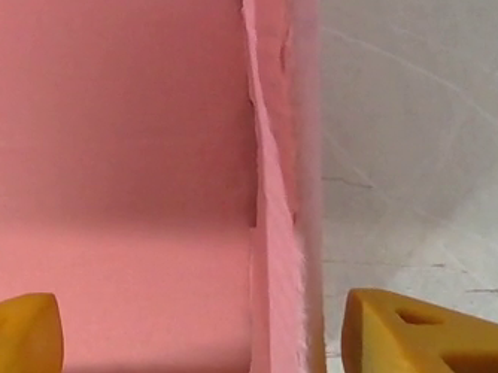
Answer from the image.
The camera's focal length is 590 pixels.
Which direction along each gripper axis, and how far, to get the fingertips on the box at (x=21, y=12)? -> 1.4 inches to the left, 1.4 inches up and 1.9 inches forward in the gripper frame.
